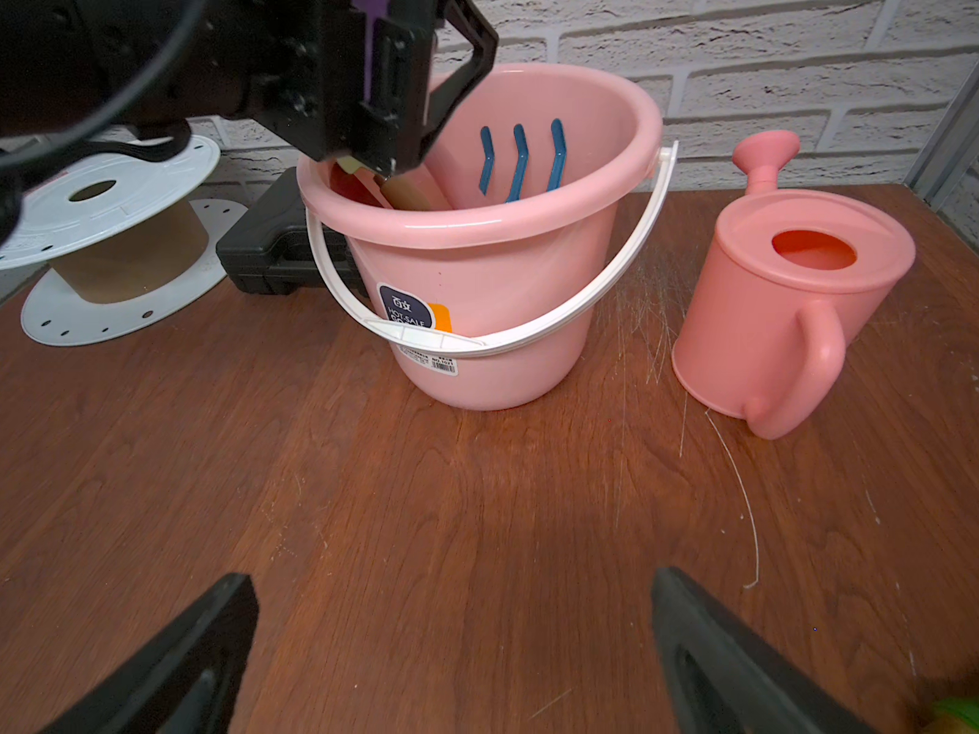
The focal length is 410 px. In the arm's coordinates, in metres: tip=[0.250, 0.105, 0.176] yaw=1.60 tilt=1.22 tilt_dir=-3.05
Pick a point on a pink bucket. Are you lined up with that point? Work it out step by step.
Pink bucket: pixel (490, 213)
Going straight down, the gripper lands at: (506, 698)
Offset right in the picture: about 0.014 m (as if seen from straight overhead; perspective puts the point's pixel left of the landing spot)
Offset up in the picture: about 0.136 m
Picture right, in the arm's axes = (cos(yaw), sin(yaw)) = (cos(1.60), sin(1.60)) = (-0.029, 1.000)
Picture up, in the arm's axes = (-sin(yaw), cos(yaw)) = (-1.000, -0.029)
Move = offset right * picture right + offset up * picture up = 0.014 * (-0.029, 1.000) + 0.136 * (-1.000, -0.029) = (-0.136, 0.010) m
Target = tip + move = (0.250, 0.105) + (-0.136, 0.010) = (0.114, 0.115) m
Length of the move = sqrt((-0.136)^2 + 0.010^2) = 0.136 m
Lined up (within 0.02 m)? 0.136 >= 0.02, so no
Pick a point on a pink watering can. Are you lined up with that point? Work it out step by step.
Pink watering can: pixel (789, 298)
Going straight down, the gripper lands at: (506, 698)
Offset right in the picture: about 0.170 m
Offset up in the picture: about 0.150 m
Picture right, in the arm's axes = (cos(yaw), sin(yaw)) = (cos(1.60), sin(1.60)) = (-0.029, 1.000)
Picture up, in the arm's axes = (-sin(yaw), cos(yaw)) = (-1.000, -0.029)
Move = offset right * picture right + offset up * picture up = 0.170 * (-0.029, 1.000) + 0.150 * (-1.000, -0.029) = (-0.155, 0.166) m
Target = tip + move = (0.250, 0.105) + (-0.155, 0.166) = (0.095, 0.271) m
Length of the move = sqrt((-0.155)^2 + 0.166^2) = 0.227 m
Lined up (within 0.02 m)? 0.227 >= 0.02, so no
